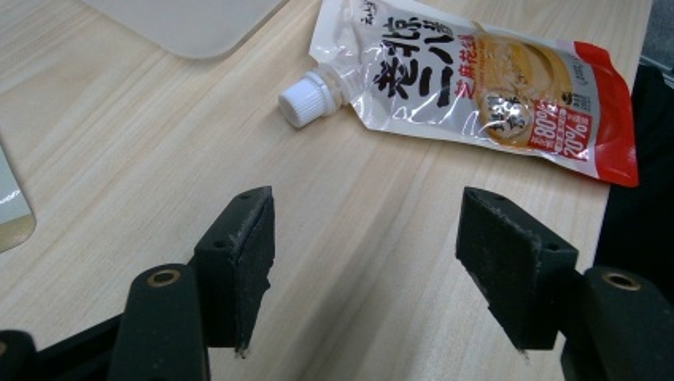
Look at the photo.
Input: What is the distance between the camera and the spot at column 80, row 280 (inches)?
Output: 5 in
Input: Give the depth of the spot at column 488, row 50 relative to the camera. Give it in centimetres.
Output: 17 cm
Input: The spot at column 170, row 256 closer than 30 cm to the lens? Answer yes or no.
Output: Yes
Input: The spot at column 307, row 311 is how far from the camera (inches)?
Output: 5 in
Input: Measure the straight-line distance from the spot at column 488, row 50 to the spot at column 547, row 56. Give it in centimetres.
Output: 3 cm
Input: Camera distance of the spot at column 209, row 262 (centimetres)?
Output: 7 cm
